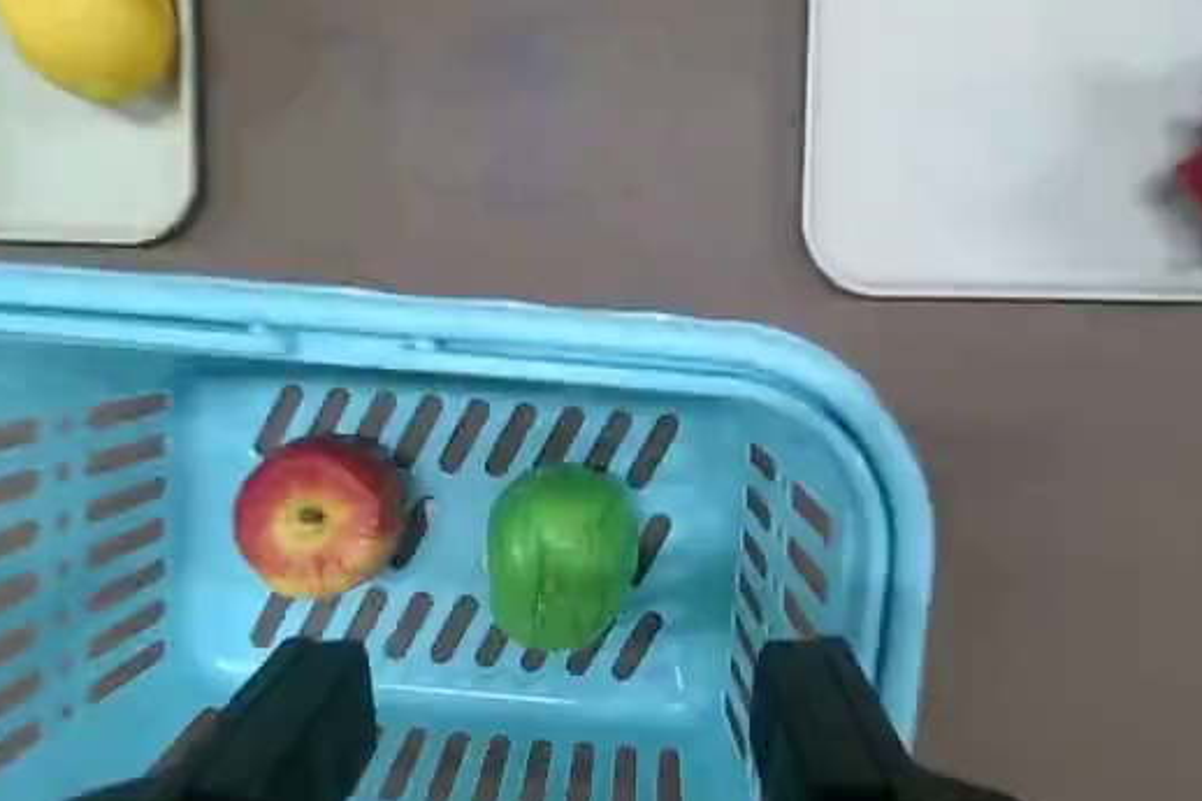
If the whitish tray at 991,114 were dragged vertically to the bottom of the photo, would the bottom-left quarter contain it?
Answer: no
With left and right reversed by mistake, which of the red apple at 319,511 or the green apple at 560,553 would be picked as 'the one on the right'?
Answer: the red apple
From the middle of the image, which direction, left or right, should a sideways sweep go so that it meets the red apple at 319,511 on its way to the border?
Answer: left
